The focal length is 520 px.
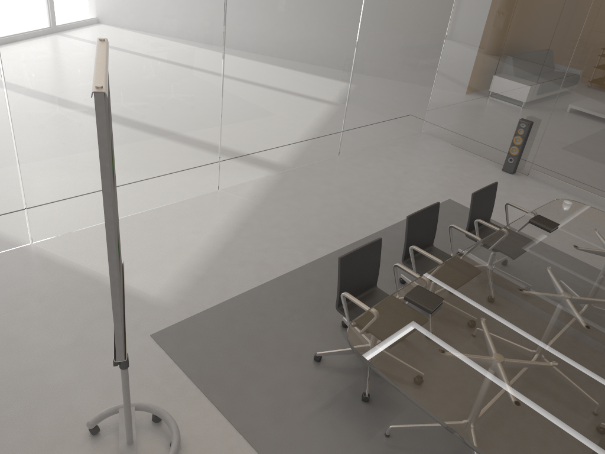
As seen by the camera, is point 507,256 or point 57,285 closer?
point 507,256

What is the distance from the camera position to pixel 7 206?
13.3 feet

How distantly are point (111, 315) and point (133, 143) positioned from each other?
5.28 ft

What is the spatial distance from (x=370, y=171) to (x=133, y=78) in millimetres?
3123

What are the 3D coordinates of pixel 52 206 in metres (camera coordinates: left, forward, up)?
(2.06, 4.31, 0.17)

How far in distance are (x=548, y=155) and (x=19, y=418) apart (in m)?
6.29

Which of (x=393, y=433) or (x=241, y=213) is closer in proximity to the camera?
(x=393, y=433)

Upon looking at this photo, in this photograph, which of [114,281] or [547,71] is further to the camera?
[547,71]

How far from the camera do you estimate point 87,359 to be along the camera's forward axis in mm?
3347

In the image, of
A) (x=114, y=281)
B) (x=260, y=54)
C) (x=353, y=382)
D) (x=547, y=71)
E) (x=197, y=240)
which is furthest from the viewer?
(x=547, y=71)

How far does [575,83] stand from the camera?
6.17 meters

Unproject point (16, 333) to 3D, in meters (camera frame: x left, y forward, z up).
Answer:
(1.89, 3.47, -0.71)

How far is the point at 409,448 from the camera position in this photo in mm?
3059

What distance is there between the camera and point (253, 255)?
4.58 meters

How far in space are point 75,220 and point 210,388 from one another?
2145 mm

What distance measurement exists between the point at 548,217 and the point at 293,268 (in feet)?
6.98

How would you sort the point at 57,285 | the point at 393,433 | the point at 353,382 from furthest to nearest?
1. the point at 57,285
2. the point at 353,382
3. the point at 393,433

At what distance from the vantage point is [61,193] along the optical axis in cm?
431

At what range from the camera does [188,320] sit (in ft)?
12.4

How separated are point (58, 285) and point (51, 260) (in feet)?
1.12

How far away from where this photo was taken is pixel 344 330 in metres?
3.87

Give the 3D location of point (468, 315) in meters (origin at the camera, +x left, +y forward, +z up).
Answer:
(-0.96, 3.03, -0.51)

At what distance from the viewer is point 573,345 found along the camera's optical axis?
2.91m
